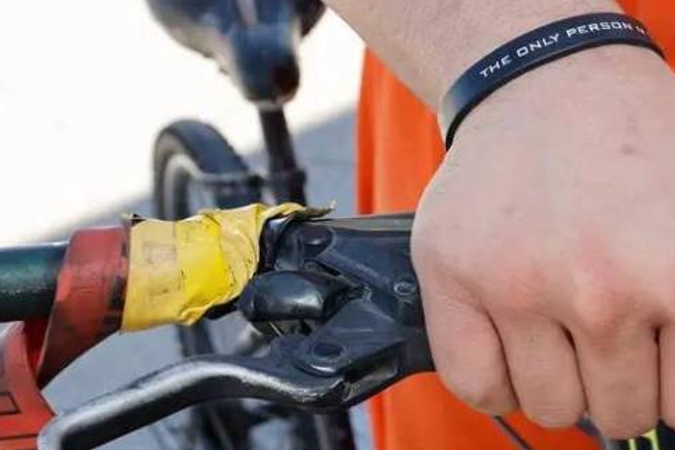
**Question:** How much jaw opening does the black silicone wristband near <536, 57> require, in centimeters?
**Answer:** approximately 1.3 centimeters

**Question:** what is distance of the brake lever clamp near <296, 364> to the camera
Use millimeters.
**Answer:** approximately 743 millimeters

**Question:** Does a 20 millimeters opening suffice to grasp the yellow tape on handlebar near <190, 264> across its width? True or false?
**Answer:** false

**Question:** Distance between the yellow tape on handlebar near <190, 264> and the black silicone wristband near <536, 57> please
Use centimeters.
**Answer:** approximately 15.0 centimeters

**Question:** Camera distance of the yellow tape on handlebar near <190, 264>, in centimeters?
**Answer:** approximately 78.0 centimeters

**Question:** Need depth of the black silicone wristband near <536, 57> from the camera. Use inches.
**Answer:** approximately 29.9 inches

